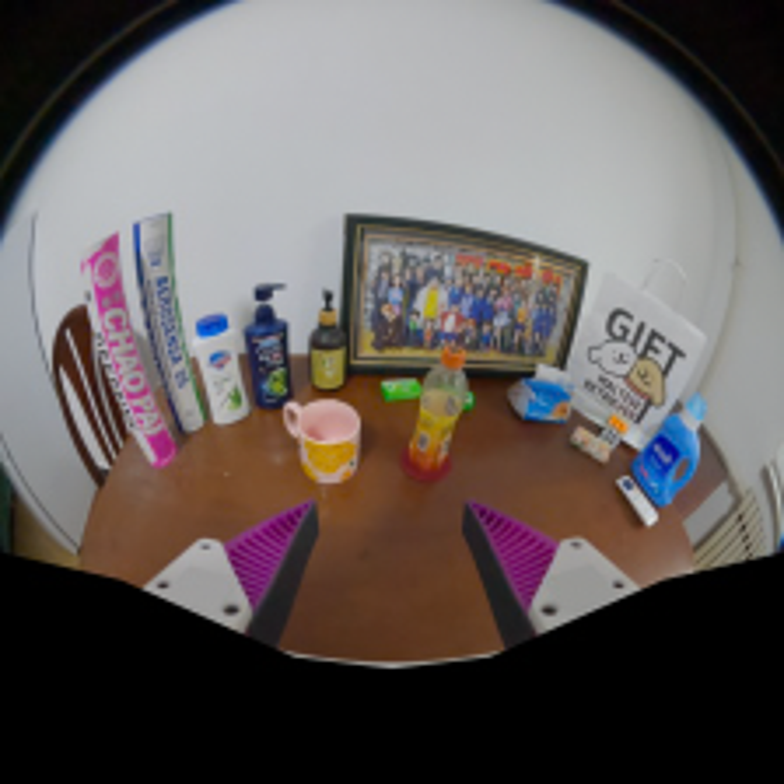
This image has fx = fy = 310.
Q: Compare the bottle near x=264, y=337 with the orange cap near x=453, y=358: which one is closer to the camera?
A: orange cap
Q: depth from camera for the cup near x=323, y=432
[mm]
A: 497
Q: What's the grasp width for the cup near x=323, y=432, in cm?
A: 8.3
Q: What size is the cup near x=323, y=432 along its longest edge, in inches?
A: 4.9
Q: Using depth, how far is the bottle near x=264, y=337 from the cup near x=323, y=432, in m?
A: 0.190
